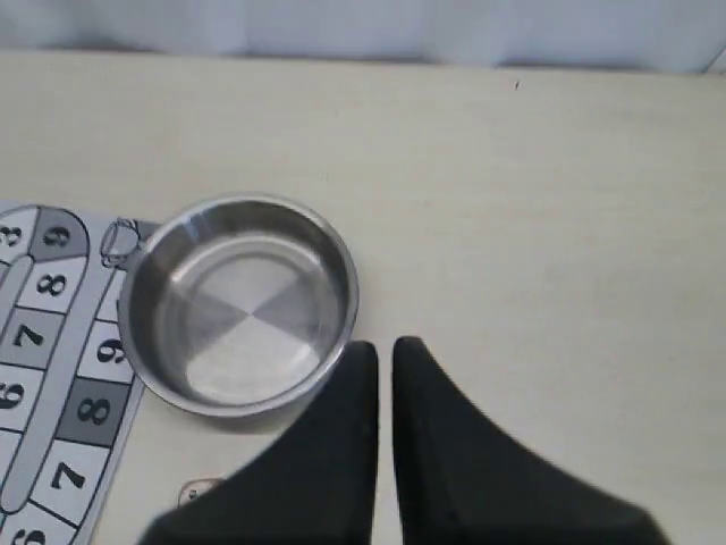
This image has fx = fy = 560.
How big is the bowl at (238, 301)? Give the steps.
Real size ≈ 17.7 cm
Edges: (119, 305), (357, 305)
Size in pixels = 357 − 119 = 238 px
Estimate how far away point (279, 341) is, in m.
0.45
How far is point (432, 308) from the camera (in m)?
0.47
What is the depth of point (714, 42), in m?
0.55
